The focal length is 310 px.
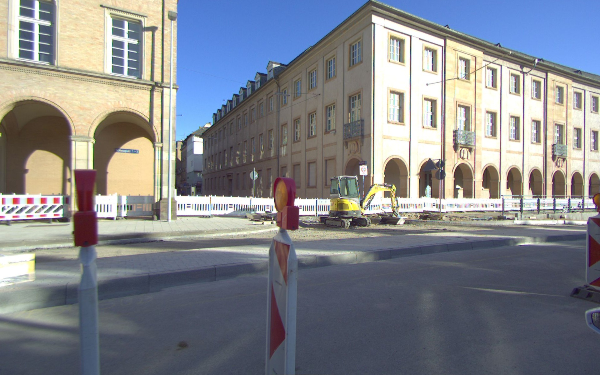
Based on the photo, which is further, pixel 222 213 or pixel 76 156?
pixel 222 213

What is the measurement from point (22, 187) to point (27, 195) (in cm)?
326

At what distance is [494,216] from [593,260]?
15851 mm

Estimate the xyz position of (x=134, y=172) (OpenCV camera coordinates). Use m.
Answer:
(-8.92, -0.87, 16.34)

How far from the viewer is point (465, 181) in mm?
25358

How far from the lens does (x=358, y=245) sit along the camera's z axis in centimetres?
721

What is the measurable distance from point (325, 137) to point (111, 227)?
1723 cm

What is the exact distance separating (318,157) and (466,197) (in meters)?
12.1

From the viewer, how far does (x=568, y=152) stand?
3200cm

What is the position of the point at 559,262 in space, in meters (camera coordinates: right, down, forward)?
(5.59, 1.53, 6.68)

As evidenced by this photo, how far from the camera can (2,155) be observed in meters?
13.9

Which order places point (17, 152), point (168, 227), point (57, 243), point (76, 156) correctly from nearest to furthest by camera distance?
point (57, 243) < point (168, 227) < point (76, 156) < point (17, 152)

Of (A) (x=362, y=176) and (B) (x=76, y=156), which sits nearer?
(B) (x=76, y=156)

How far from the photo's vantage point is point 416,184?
2618 centimetres

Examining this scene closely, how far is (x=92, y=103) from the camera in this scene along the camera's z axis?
42.1 ft

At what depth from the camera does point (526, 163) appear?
2873 cm

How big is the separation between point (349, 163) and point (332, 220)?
862 centimetres

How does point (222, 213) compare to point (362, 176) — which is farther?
point (362, 176)

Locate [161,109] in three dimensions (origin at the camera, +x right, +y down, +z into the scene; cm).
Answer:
(-643, -350, 1402)

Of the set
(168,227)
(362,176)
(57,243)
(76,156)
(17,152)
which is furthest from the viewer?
(362,176)

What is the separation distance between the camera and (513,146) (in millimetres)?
27756

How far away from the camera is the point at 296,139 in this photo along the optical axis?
28962mm

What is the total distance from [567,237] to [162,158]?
54.1 feet
